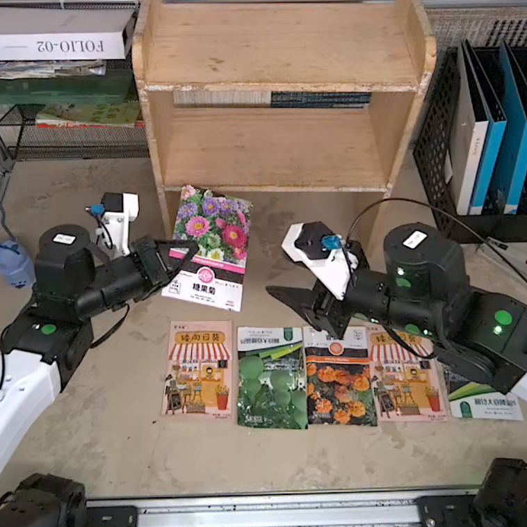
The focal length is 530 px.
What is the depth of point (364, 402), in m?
0.864
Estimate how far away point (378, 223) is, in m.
0.959
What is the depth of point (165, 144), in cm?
94.7
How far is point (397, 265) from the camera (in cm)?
49.6
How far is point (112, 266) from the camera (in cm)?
67.1
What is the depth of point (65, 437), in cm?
83.8
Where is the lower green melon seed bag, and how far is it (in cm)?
(272, 394), 87.4 cm
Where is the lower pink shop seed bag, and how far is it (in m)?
(198, 379), 0.892 m
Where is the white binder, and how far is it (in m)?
(469, 142), 0.873 m
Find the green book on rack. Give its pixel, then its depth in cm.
(63, 98), 95.3 cm
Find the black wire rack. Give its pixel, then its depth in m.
(89, 108), 1.039 m
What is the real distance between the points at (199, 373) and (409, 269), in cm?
51.4
